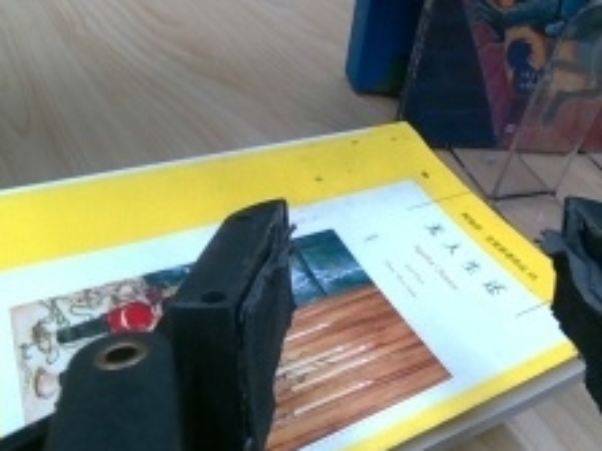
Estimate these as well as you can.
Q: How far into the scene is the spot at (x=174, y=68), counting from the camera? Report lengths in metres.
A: approx. 0.402 metres
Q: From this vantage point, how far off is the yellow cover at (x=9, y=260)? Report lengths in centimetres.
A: approx. 19.9 centimetres
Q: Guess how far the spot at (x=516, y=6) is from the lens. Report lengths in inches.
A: approx. 12.0 inches
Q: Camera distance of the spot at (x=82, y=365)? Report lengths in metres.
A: approx. 0.068 metres
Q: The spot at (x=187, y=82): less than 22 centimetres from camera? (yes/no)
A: no
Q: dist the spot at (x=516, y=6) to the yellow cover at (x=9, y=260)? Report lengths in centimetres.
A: approx. 27.0 centimetres
